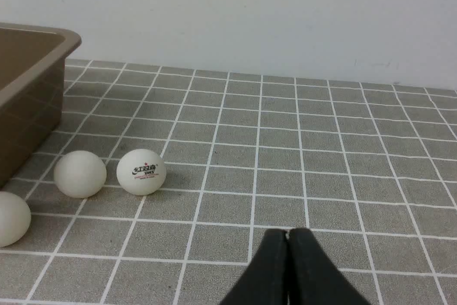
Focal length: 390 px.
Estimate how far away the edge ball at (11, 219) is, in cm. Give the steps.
Actual size ~ 3.8 cm
Edges: (11, 193), (11, 244)
Size in pixels = 244 - 193 = 51 px
Depth = focal length * actual size / size in pixels = 390 * 3.8 / 51 = 29.1 cm
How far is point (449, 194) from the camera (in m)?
0.389
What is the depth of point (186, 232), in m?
0.320
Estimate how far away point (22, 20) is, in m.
0.529
